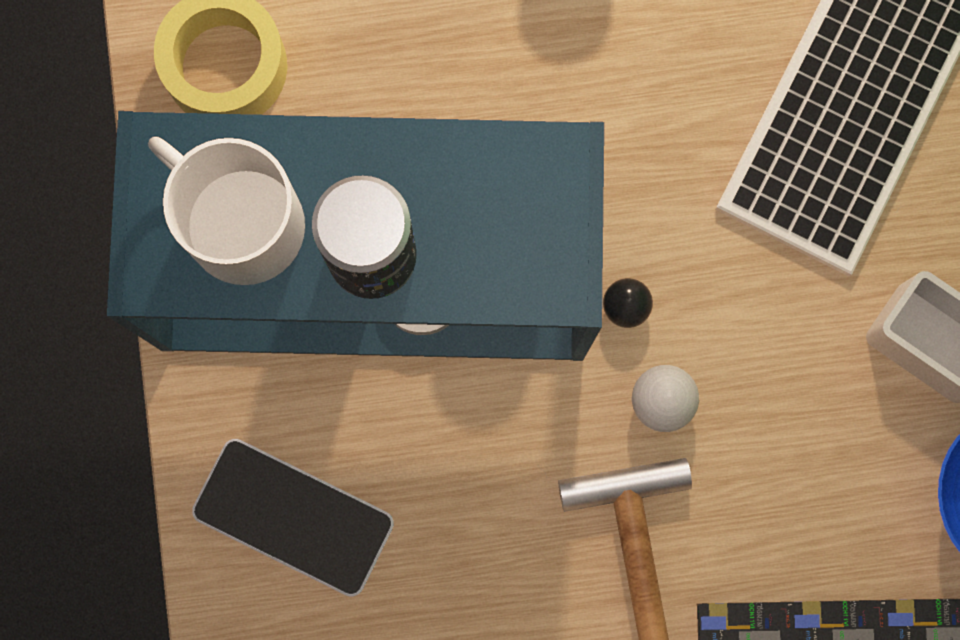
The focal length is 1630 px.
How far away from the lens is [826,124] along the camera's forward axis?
1424 mm

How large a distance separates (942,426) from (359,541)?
51.0 cm

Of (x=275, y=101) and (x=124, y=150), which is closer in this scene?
(x=124, y=150)

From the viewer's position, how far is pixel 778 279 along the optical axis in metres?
1.42

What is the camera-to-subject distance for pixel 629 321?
1382 mm

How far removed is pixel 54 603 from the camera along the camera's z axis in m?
2.16

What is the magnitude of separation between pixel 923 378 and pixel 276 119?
596 millimetres

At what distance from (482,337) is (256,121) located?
0.30 meters

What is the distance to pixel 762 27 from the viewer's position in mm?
1454

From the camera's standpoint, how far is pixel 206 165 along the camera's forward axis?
45.97 inches

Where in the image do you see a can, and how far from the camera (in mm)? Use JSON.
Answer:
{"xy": [365, 236], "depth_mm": 1086}

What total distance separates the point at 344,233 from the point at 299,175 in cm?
14.7

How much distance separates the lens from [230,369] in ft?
4.62

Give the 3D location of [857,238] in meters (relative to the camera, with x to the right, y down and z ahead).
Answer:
(0.326, -0.070, 1.409)

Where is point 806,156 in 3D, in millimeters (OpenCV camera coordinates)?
(284, -142, 1420)

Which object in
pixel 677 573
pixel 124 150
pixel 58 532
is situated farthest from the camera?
pixel 58 532

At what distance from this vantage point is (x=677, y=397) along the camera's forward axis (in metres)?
1.35

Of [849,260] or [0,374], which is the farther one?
[0,374]
